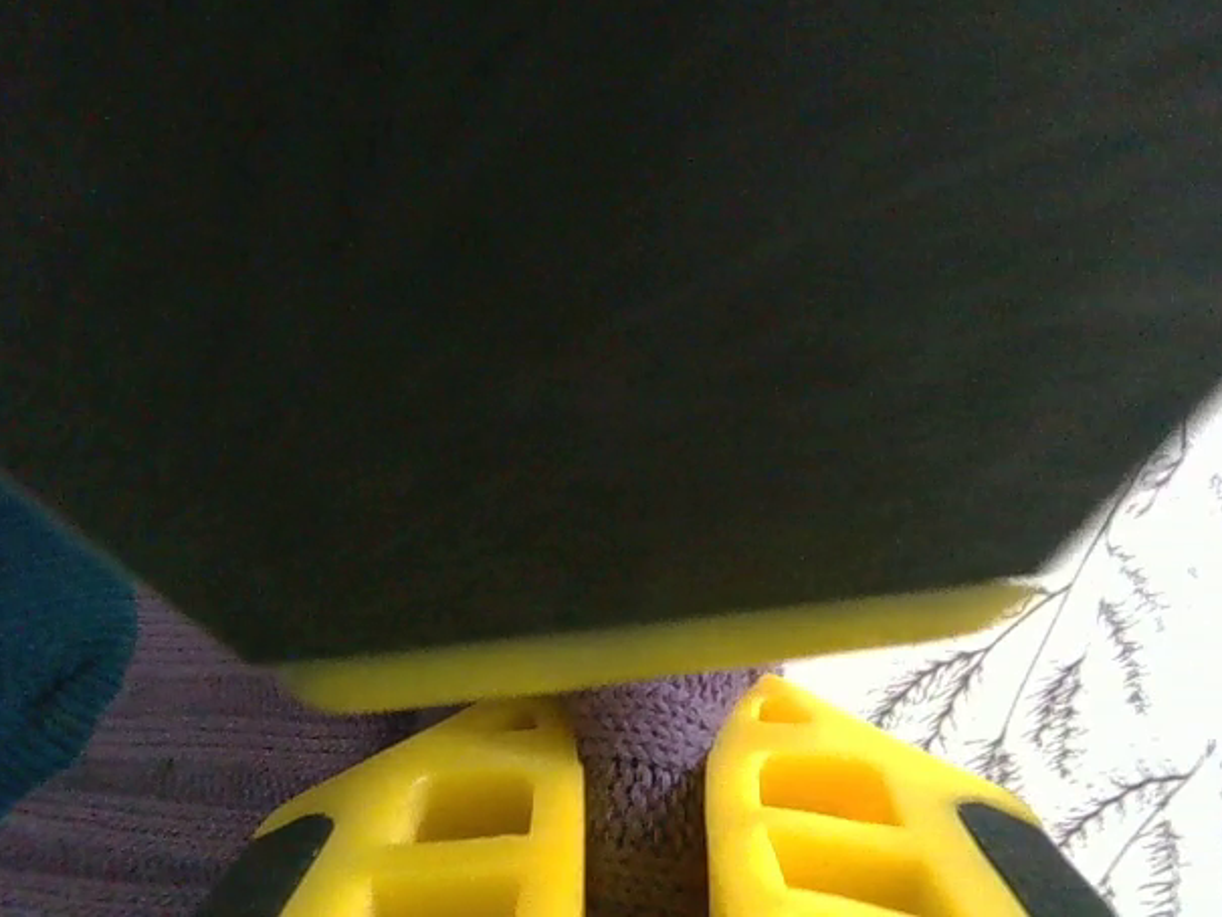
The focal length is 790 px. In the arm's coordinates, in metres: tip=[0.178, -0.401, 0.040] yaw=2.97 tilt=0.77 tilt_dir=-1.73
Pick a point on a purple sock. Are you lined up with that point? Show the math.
Purple sock: at (643, 754)
Where the gripper would land if lowered straight down: (644, 721)
Gap right in the picture ~ -0.001 m
Gap up in the picture ~ -0.002 m
Picture right, in the arm's axes = (cos(yaw), sin(yaw)) = (cos(2.97), sin(2.97)) = (-0.985, 0.171)
Picture up, in the arm's axes = (-sin(yaw), cos(yaw)) = (-0.171, -0.985)
Move = gap right * picture right + gap up * picture up = -0.001 * (-0.985, 0.171) + (-0.002) * (-0.171, -0.985) = (0.001, 0.002) m
Goal = tip + move = (0.178, -0.401) + (0.001, 0.002) = (0.179, -0.399) m
Length of the move = sqrt(0.001**2 + 0.002**2) = 0.002 m
Lined up (within 0.02 m)? 0.002 < 0.02, so yes
